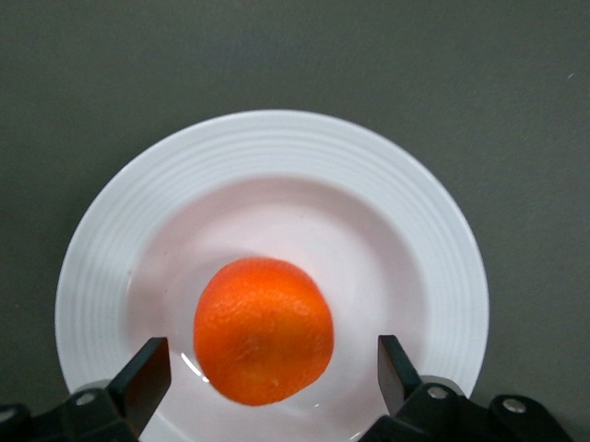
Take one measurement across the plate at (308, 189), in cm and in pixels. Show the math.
Actual size ≈ 21.0 cm
Edges: (60, 276), (485, 276)
Apparent size = 485 - 60 = 425 px
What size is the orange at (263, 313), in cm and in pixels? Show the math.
Actual size ≈ 6.7 cm
Edges: (263, 258), (263, 403)
Apparent size = 403 - 258 = 145 px
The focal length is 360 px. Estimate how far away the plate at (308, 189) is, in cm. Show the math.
Depth = focal length * actual size / apparent size = 360 * 21.0 / 425 = 17.8 cm
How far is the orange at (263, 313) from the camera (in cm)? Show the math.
Depth = focal length * actual size / apparent size = 360 * 6.7 / 145 = 16.6 cm
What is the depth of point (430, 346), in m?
0.191
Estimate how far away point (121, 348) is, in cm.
17.8
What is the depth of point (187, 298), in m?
0.192
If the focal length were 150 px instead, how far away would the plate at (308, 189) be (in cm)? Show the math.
Depth = focal length * actual size / apparent size = 150 * 21.0 / 425 = 7.4 cm
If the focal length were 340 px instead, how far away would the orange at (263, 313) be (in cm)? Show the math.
Depth = focal length * actual size / apparent size = 340 * 6.7 / 145 = 15.7 cm
